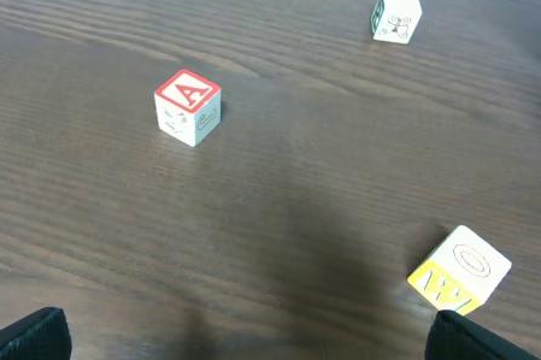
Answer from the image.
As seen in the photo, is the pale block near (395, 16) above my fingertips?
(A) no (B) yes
B
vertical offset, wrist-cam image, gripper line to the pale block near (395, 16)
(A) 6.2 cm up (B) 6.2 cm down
A
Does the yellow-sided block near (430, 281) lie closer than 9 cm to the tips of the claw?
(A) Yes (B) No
B
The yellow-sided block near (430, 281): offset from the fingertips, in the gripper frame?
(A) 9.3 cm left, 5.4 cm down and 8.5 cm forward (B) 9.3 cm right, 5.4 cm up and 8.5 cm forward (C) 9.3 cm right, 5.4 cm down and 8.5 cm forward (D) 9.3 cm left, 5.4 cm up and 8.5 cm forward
C
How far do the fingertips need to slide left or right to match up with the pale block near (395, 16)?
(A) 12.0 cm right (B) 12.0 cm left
A
